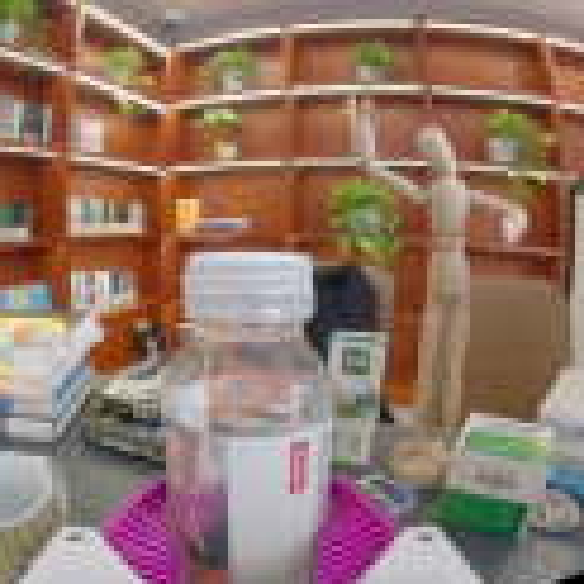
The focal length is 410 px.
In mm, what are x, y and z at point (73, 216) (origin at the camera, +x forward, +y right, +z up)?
(1875, -1097, 395)

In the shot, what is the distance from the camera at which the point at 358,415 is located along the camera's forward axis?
38.3 cm

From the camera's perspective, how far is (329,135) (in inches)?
93.11

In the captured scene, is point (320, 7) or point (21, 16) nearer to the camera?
point (21, 16)

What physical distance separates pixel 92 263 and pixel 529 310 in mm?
2148

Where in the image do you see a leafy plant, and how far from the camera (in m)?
(358, 225), 2.108 m

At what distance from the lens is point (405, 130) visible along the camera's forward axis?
2.245 meters

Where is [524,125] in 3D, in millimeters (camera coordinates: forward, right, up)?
(1836, 1278, 887)

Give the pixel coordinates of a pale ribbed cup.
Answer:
(2,515)

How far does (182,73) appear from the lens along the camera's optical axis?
247.8 cm

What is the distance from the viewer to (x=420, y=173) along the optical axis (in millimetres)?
2251

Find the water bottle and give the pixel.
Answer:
[249, 415]

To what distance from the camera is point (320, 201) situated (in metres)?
2.448

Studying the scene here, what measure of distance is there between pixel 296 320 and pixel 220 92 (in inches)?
101.61

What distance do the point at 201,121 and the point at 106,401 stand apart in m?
2.450

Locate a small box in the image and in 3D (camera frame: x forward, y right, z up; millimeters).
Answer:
[496, 467], at (267, 159, -130)

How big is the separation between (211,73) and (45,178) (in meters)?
1.229

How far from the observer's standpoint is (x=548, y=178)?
1.971 m

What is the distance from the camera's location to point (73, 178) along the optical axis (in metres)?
1.964

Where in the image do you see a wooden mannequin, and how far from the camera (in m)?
(439, 287), 0.347 m

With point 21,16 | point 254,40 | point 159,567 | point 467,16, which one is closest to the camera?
point 159,567

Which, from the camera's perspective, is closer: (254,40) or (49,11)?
(49,11)
